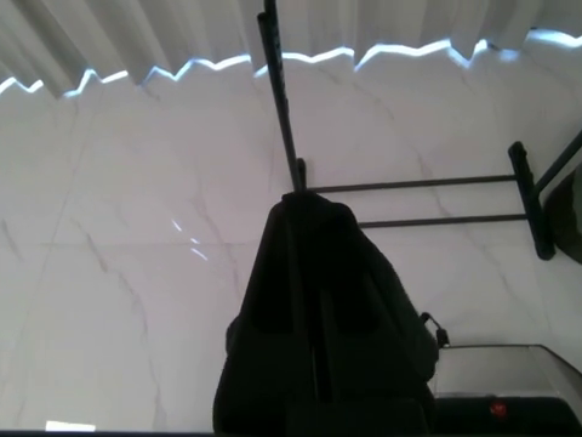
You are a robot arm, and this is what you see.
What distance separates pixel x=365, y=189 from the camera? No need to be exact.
1.4 m
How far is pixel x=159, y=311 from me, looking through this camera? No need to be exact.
1.2 m
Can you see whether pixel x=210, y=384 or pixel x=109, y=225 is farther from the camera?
Pixel x=109, y=225
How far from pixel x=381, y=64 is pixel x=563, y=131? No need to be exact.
0.7 m
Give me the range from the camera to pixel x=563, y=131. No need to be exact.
1.4 m
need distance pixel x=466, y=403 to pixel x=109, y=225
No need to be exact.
1.2 m
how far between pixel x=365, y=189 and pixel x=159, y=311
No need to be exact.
0.8 m
